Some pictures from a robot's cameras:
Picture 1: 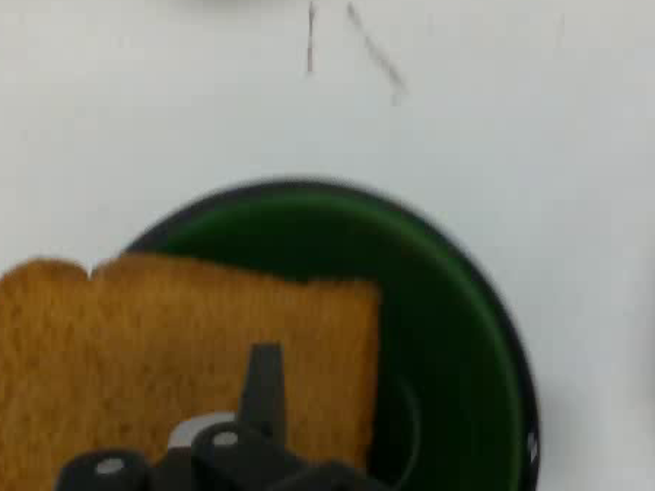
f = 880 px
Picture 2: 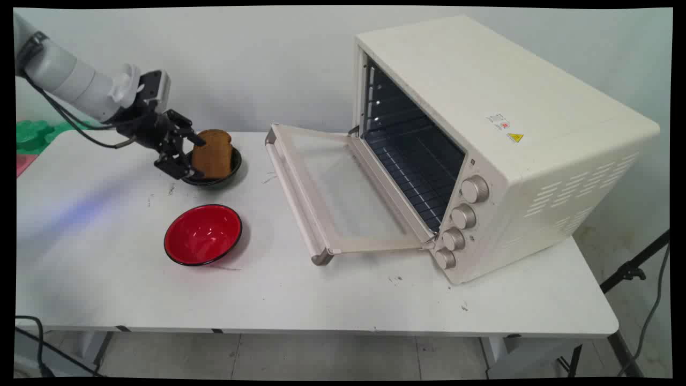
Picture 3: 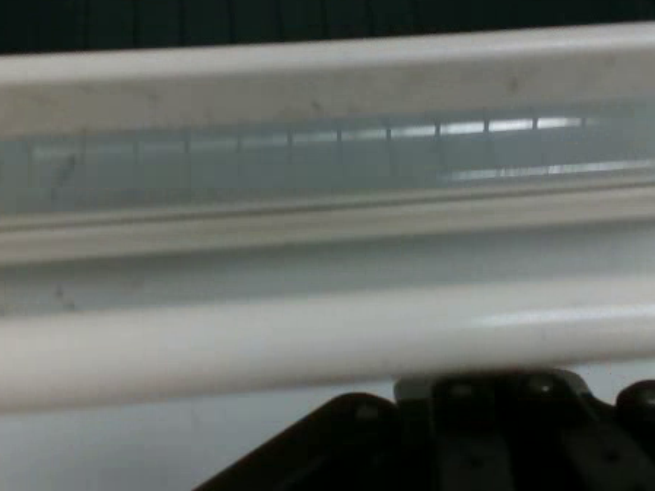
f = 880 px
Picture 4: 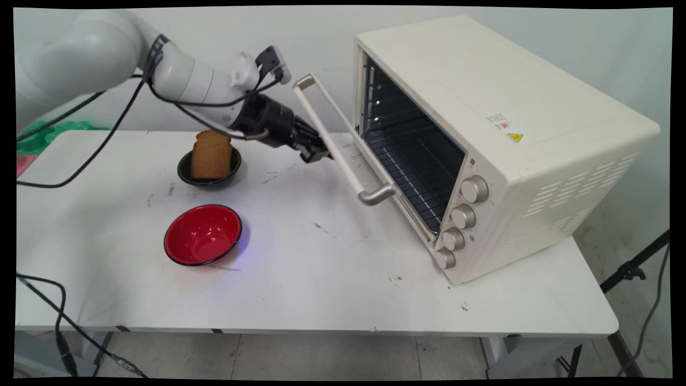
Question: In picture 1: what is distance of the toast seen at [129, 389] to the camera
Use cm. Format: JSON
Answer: {"result_cm": 23.7}

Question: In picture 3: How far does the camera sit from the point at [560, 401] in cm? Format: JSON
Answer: {"result_cm": 13.9}

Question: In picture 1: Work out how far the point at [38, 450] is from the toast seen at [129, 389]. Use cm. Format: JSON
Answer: {"result_cm": 2.8}

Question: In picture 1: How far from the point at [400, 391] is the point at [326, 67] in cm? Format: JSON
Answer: {"result_cm": 11.8}

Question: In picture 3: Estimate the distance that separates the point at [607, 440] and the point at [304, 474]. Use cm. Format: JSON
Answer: {"result_cm": 4.2}

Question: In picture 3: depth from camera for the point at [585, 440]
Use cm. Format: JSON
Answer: {"result_cm": 12.1}

